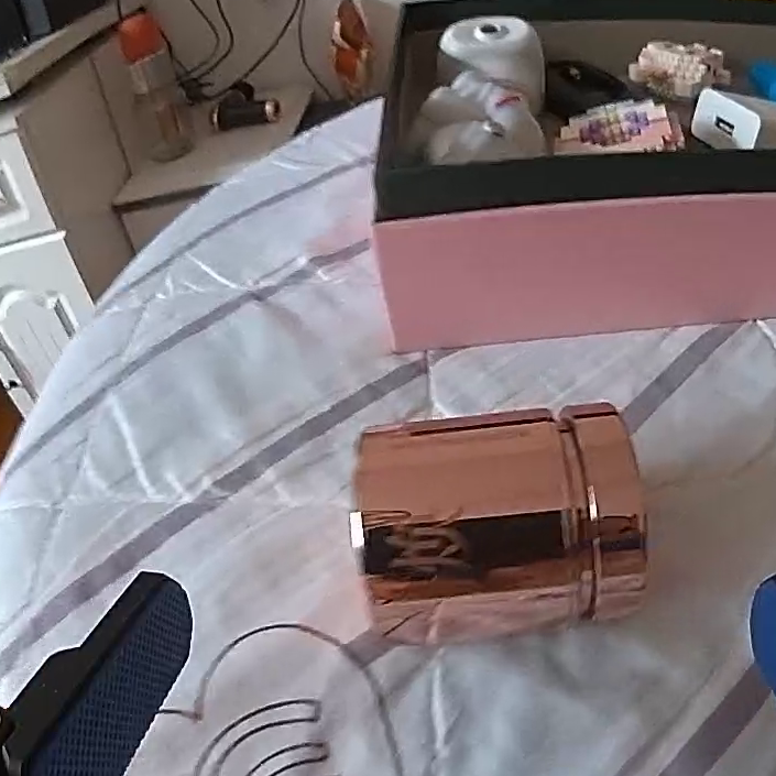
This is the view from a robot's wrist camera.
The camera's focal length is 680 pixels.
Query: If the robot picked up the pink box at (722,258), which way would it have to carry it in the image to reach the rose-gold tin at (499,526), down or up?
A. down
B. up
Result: A
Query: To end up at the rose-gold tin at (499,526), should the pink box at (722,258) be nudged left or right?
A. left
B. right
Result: A
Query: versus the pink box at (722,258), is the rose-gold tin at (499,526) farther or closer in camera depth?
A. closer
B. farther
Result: A
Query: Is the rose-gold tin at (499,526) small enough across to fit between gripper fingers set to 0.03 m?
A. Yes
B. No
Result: B
